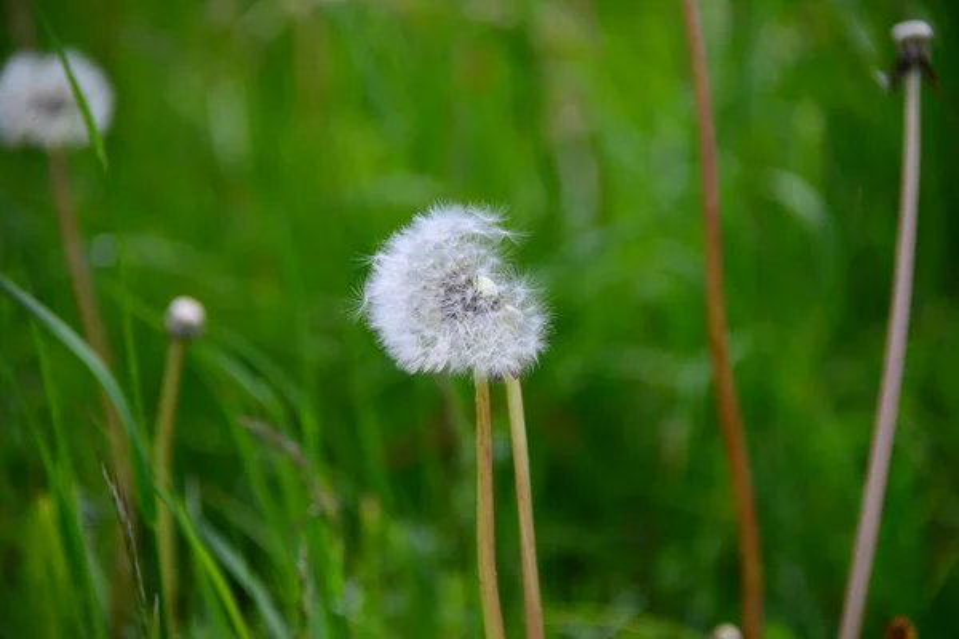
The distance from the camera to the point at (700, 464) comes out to twenty-three inches.
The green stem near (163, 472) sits seventeen inches from the camera.
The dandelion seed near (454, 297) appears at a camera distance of fourteen inches.
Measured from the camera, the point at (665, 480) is twenty-three inches away.
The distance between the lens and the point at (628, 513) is twenty-three inches.
